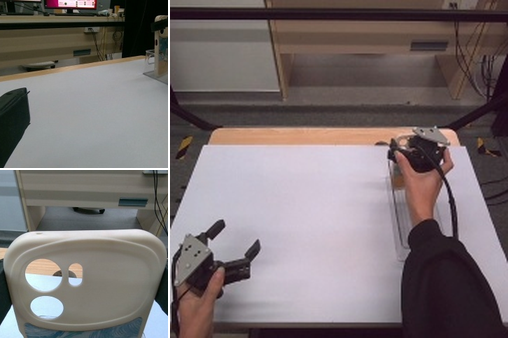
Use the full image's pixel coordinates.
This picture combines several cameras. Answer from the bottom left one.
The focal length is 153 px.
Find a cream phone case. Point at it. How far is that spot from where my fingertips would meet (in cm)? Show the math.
Where the fingertips would meet: pixel (81, 262), depth ≈ 11.2 cm
Cream phone case: pixel (85, 271), depth ≈ 7.8 cm
Forward = object depth - fingertip depth = 7.8 - 11.2 = -3.4 cm
Right of the fingertips ≈ 0.0 cm
Down from the fingertips ≈ 0.3 cm
Distance = √(forward² + right² + down²) = √((-3.4)² + 0.0² + 0.3²) = 3.4 cm
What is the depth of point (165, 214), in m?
1.210
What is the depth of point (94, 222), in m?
1.714
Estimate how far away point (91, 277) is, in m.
0.080
